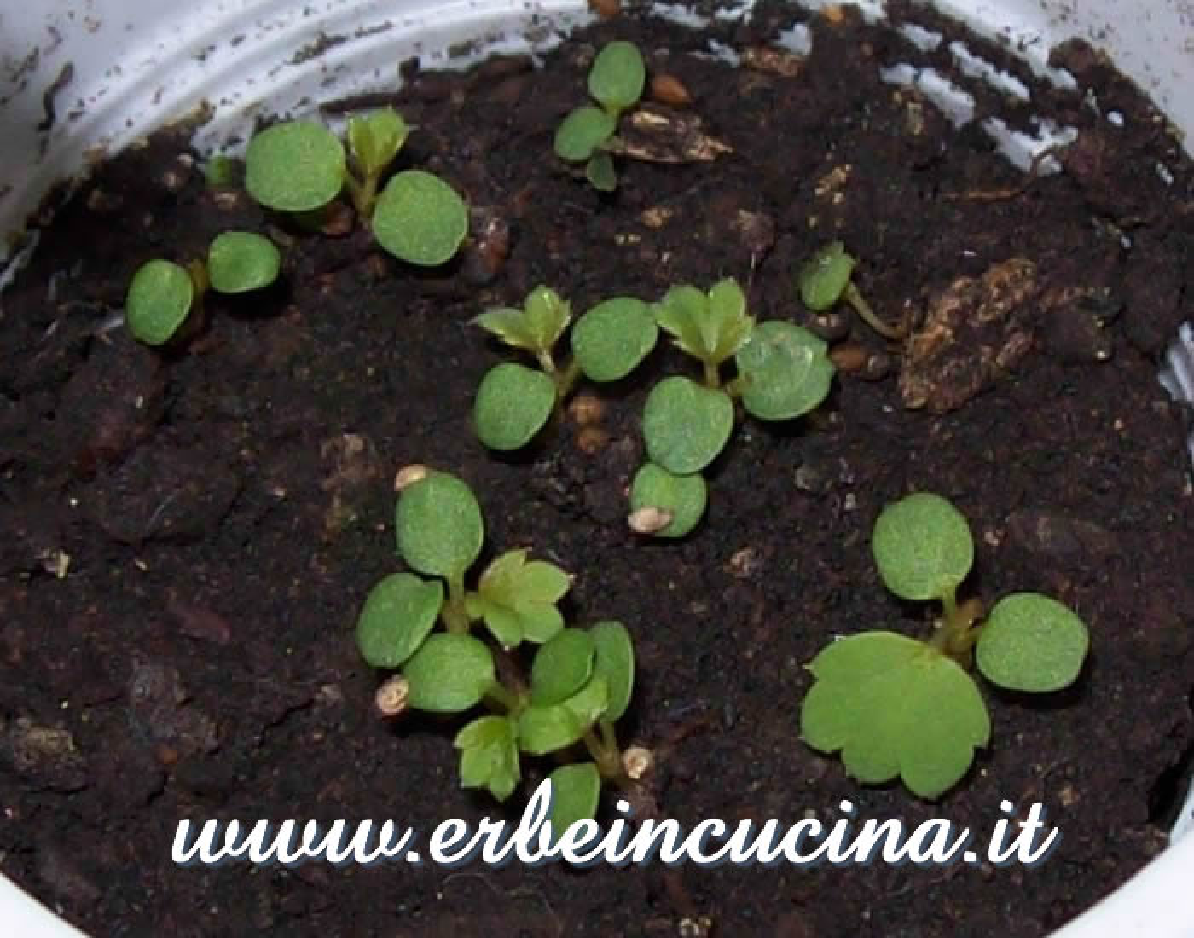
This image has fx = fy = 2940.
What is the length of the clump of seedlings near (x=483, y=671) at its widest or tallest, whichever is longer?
It comes to about 1.7 cm.

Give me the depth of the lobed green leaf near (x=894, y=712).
About 13.2 cm from the camera.

